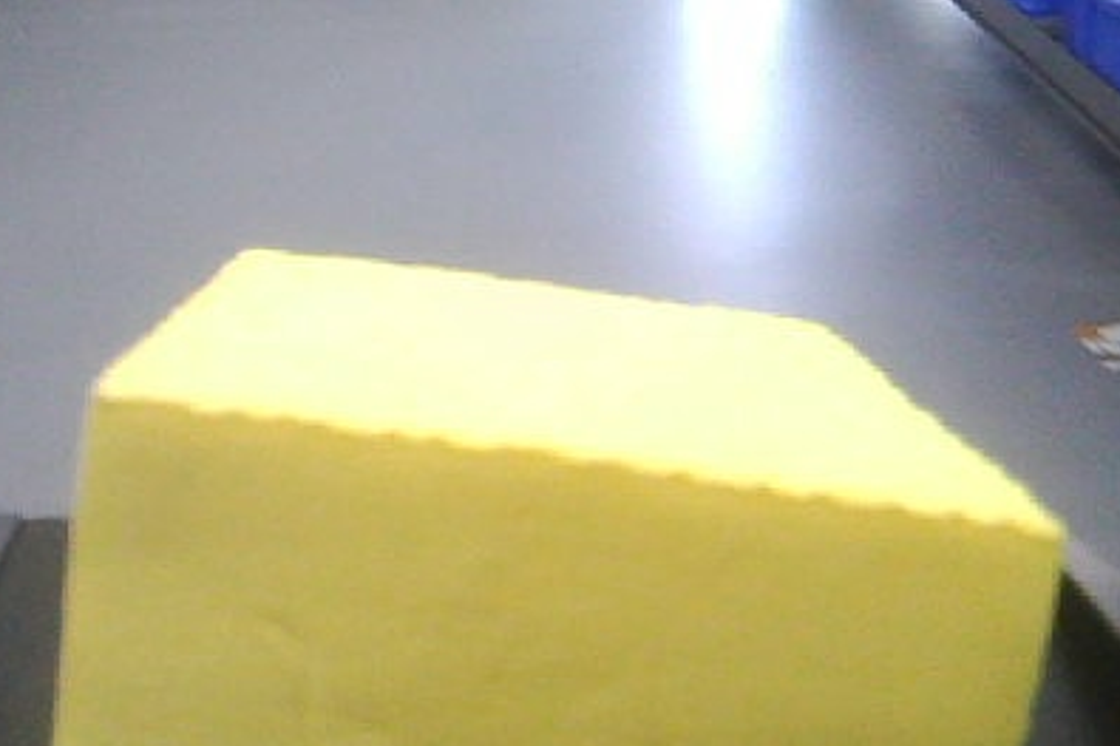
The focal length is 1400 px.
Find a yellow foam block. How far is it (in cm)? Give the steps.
Position in the image: (537, 582)
Edges: (65, 590), (1039, 679)
Size in pixels = sqrt((1039 - 65)^2 + (679 - 590)^2) = 978 px
Real size ≈ 5.5 cm
Depth = focal length * real size / size in pixels = 1400 * 5.5 / 978 = 7.9 cm
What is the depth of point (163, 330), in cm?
8.6
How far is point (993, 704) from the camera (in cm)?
7.9
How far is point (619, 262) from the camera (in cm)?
222.6
